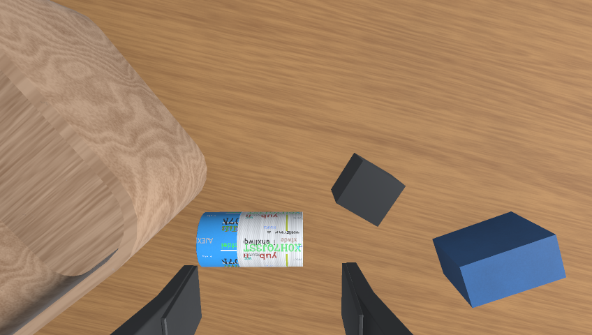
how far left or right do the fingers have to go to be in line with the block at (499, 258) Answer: right: 12.3 cm
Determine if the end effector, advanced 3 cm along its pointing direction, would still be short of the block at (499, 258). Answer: yes
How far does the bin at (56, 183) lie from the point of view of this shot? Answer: 20.1 cm
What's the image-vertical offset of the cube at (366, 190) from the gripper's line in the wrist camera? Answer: up: 2.4 cm
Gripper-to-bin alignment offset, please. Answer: left: 14.3 cm / up: 2.1 cm
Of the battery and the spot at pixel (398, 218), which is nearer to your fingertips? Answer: the battery
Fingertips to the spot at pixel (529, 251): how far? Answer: 14.7 cm
